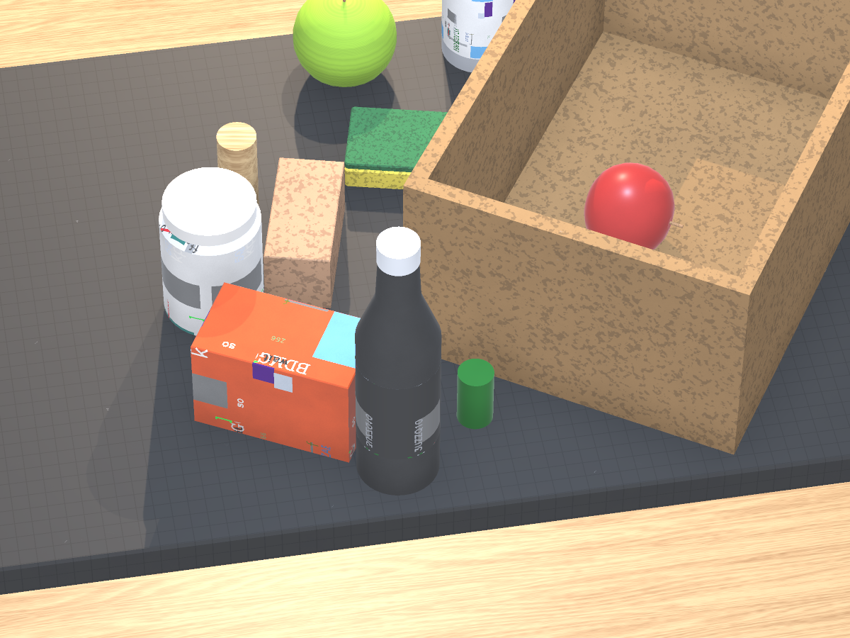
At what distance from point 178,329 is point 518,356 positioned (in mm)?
257

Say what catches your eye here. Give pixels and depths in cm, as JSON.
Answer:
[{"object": "box", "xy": [277, 371], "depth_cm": 284.0}, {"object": "cylinder", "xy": [475, 393], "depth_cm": 288.1}]

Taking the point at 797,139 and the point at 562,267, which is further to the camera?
the point at 797,139

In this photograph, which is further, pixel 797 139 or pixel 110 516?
pixel 797 139

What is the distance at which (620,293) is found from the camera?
2.822m

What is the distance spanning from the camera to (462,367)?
2.887m

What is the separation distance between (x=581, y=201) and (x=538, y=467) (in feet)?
0.865

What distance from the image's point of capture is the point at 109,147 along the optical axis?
3.099 metres

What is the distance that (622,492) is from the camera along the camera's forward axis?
9.443 ft

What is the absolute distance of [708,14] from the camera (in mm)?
3123

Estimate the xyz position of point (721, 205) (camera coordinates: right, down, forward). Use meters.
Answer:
(0.225, -0.086, 3.057)

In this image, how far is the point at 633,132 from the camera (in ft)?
10.200

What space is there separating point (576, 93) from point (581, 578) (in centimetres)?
69.4

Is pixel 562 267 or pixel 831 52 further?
pixel 831 52

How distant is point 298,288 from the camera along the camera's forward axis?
9.758ft

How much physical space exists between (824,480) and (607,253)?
0.255m

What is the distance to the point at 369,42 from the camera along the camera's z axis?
121.86 inches

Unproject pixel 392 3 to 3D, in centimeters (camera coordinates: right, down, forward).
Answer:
(-3.4, -32.9, 420.4)
